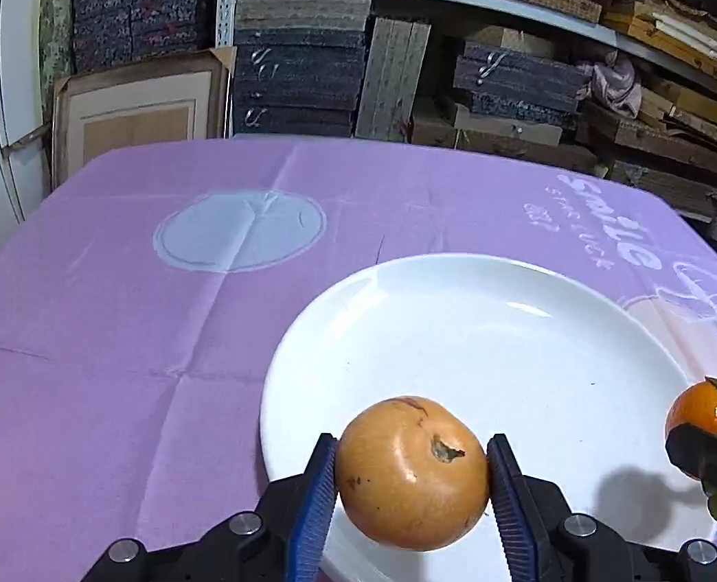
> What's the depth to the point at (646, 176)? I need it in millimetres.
1120
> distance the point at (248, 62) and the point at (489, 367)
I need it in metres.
1.216
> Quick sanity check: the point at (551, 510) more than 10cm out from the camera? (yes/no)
no
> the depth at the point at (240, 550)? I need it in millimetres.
63
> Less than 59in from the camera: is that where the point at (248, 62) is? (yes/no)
yes
